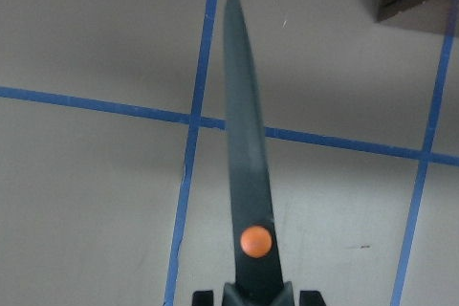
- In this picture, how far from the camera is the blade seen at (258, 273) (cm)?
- 14.8 cm
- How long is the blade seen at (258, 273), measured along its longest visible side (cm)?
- 10.8 cm
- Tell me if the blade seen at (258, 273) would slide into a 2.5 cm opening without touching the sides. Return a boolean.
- True
